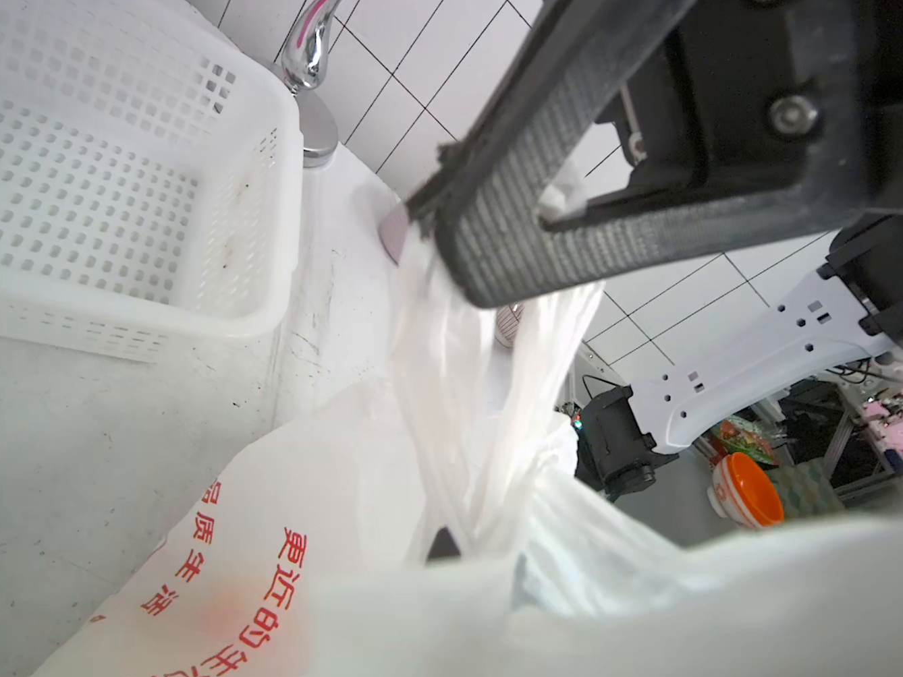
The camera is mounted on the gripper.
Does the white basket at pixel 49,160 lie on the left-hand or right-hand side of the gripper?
left
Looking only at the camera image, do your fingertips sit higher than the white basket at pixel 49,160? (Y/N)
N
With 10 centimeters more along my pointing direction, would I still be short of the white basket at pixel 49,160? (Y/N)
Y
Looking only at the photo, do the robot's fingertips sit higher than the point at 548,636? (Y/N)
Y
